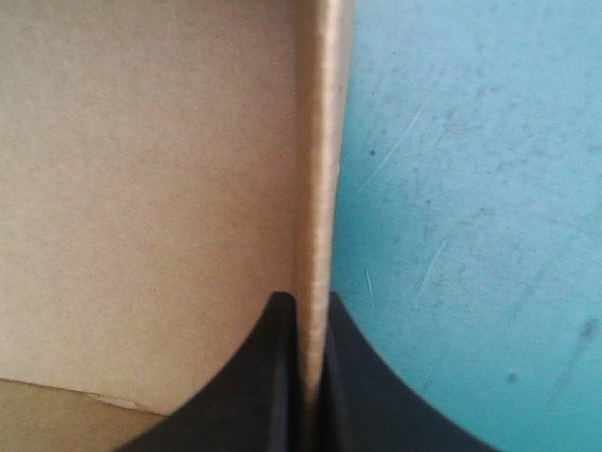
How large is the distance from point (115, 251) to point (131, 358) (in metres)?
0.048

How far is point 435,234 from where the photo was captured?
0.648ft

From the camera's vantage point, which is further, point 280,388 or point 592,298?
point 592,298

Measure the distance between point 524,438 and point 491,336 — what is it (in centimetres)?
5.1

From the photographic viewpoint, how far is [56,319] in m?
0.202

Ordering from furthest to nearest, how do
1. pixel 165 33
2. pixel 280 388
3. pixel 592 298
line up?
pixel 592 298 > pixel 165 33 > pixel 280 388

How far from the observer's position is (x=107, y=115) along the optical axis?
18.1 cm

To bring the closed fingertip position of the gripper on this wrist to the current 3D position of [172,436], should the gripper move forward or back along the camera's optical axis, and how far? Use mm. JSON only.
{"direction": "back", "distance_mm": 61}

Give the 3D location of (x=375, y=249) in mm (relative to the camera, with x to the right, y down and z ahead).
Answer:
(33, 19, 201)

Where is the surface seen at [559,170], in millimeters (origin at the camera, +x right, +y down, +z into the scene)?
(105, -13, 189)

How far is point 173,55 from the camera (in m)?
0.175

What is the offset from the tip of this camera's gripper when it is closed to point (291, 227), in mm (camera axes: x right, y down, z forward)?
(-5, -23, 64)

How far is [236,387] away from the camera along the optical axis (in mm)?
76

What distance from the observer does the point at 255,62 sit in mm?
175

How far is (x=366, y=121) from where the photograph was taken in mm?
191

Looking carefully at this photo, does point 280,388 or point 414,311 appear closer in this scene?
point 280,388

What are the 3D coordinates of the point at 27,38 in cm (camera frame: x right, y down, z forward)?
(-10.4, -6.3, 17.9)

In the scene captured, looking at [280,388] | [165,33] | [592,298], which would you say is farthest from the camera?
[592,298]

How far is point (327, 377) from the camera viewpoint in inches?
3.29

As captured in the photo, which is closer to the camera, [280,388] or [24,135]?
[280,388]

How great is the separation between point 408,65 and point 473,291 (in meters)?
0.099

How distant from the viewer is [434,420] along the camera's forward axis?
0.223 feet

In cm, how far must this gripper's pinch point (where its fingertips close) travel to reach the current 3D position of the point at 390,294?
9.0

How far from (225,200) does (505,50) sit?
0.124 meters

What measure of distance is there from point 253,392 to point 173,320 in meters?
0.132

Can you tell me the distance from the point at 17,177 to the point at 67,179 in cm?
2.1

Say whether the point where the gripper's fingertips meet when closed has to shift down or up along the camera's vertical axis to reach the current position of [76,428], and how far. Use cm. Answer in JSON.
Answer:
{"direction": "down", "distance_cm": 6.2}
